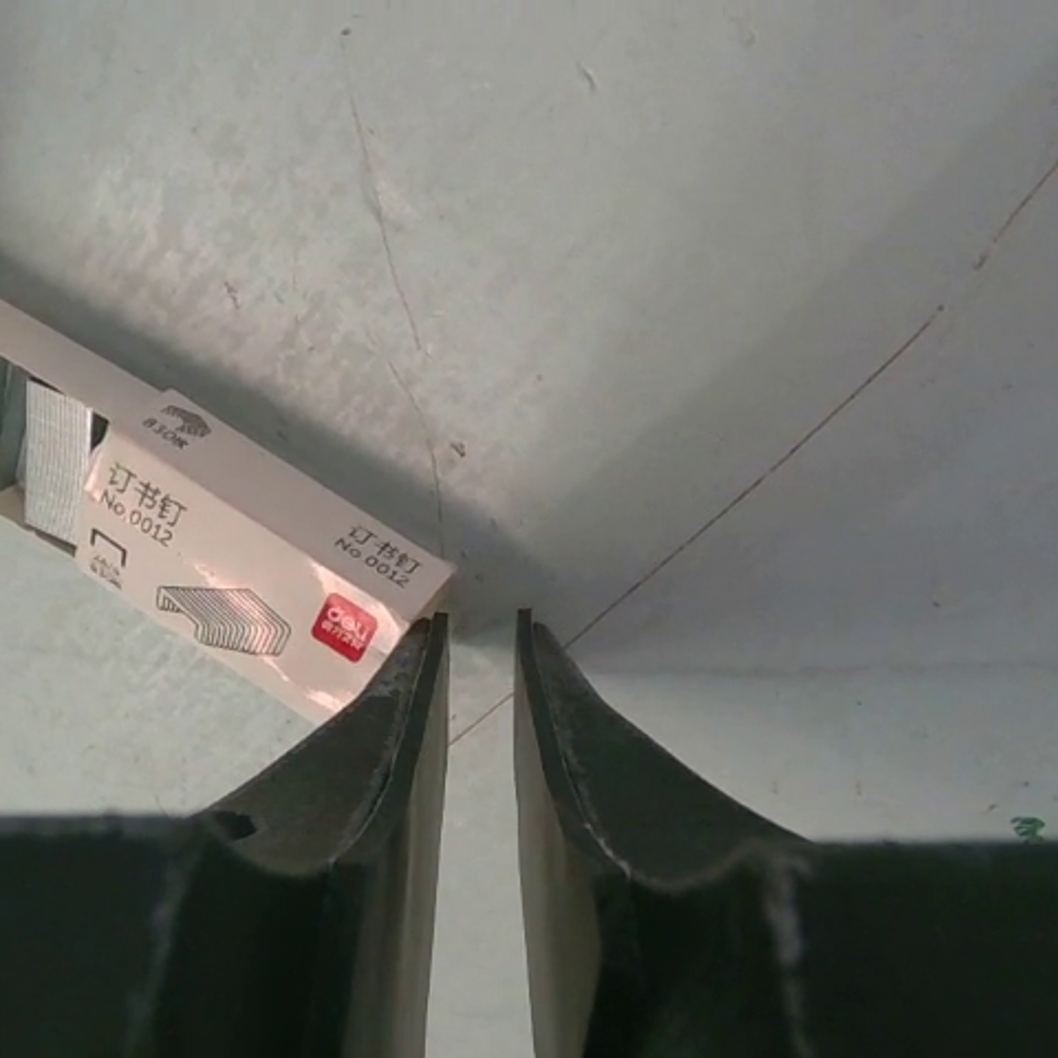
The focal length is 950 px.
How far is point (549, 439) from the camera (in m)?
0.14
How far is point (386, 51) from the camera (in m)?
0.12
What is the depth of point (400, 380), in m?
0.14
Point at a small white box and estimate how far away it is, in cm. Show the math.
Position in the image: (217, 538)
Opposite edges: (75, 556), (179, 393)
Span in pixels = sqrt((179 - 75)^2 + (556 - 393)^2) = 193 px
True span ≈ 3.0 cm
Depth = focal length * true span / span in pixels = 950 * 3.0 / 193 = 14.8 cm
